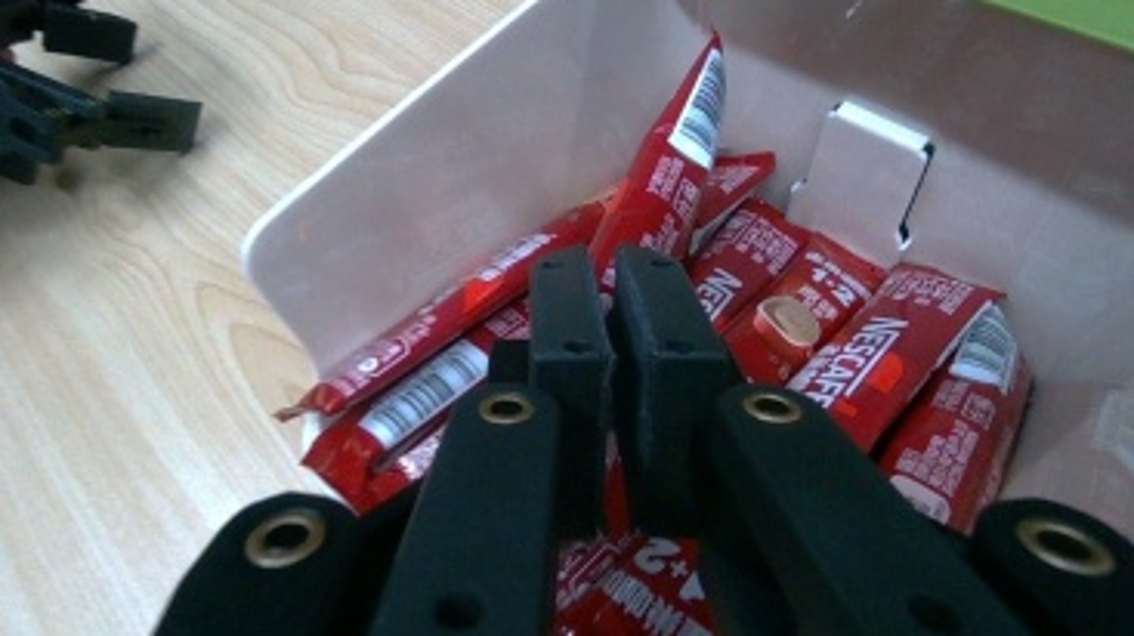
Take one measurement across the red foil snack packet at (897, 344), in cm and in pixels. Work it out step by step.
Real size ≈ 2.0 cm
Edges: (860, 313), (931, 372)
Apparent size = √((931 − 860)² + (372 − 313)²) = 92 px
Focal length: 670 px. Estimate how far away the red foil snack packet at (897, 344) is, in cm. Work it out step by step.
Depth = focal length × real size / apparent size = 670 × 2.0 / 92 = 14.6 cm
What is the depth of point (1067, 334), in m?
0.161
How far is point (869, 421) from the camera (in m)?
0.131
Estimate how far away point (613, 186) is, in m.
0.210
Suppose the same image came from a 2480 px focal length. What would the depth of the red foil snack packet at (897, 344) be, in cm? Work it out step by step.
Depth = focal length × real size / apparent size = 2480 × 2.0 / 92 = 53.9 cm
